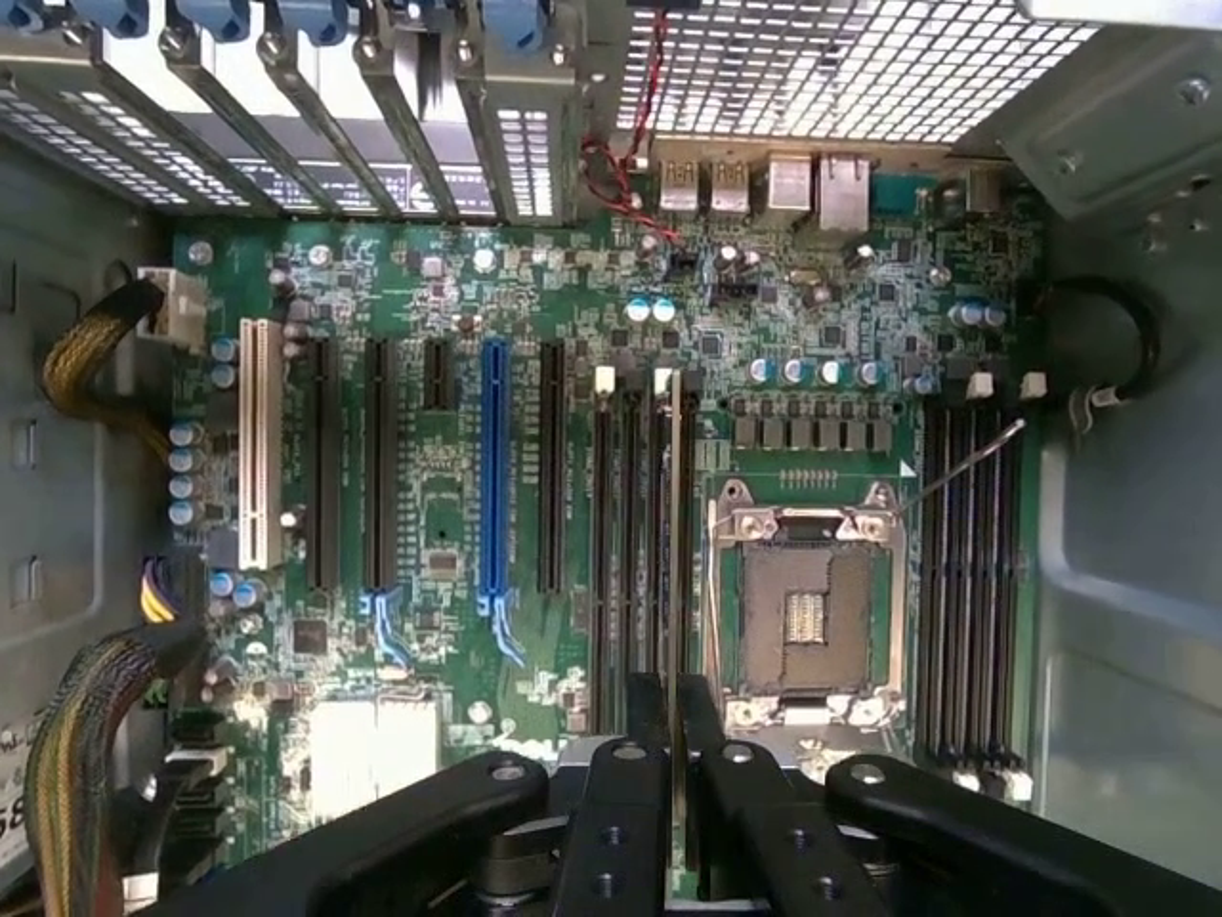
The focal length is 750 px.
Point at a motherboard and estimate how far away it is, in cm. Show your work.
Position in the image: (499, 472)
Opposite edges: (176, 542), (1035, 487)
Span in pixels = sqrt((1035 - 176)^2 + (542 - 487)^2) = 861 px
Physical span: about 32.0 cm
Distance from the camera = focal length * physical span / span in pixels = 750 * 32.0 / 861 = 27.9 cm
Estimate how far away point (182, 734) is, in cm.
26.1
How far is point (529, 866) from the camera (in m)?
0.096
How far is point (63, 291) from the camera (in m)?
0.222
